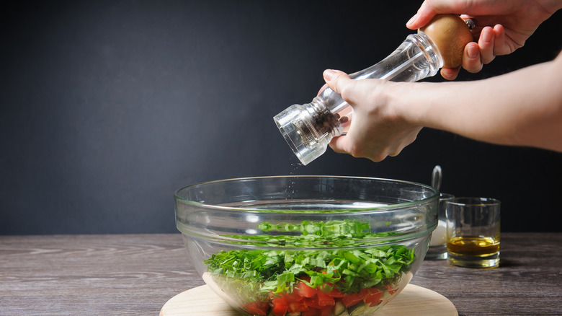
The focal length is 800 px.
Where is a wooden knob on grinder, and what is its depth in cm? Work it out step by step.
Location: (449, 37)
Edge pixels: (439, 14), (460, 65)
Size in the image = √((460 - 439)² + (65 - 14)²) = 55 px
Actual size ≈ 5.4 cm
Distance from the camera = focal length × actual size / size in the image = 800 × 5.4 / 55 = 78.5 cm
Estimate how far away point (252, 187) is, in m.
0.805
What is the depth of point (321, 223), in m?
0.647
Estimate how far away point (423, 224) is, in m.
0.690
